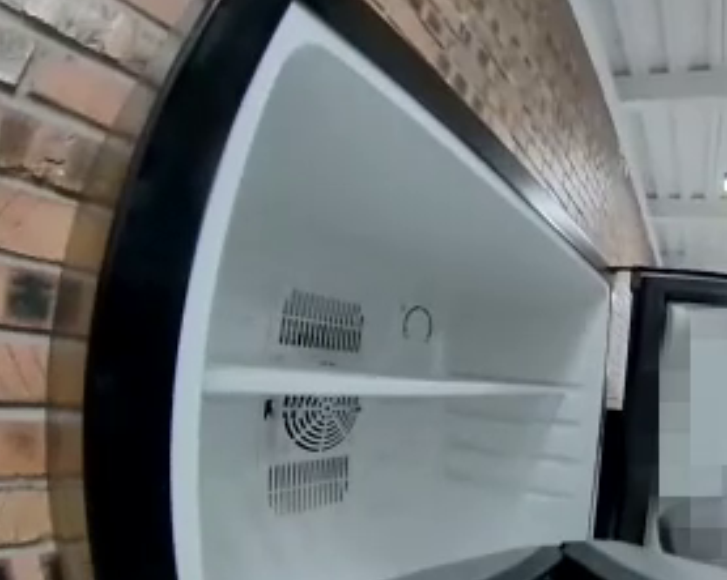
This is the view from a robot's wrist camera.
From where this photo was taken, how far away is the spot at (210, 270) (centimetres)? Close to 9.9 centimetres.
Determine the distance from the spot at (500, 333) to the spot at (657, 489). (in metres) I'd say 0.241 metres.
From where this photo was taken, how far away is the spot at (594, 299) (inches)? 13.9 inches.
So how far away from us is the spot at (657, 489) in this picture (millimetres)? I'd say 269 millimetres.
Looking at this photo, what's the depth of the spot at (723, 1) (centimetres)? It's roughly 119.3 centimetres from the lens.
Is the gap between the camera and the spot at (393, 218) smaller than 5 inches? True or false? False
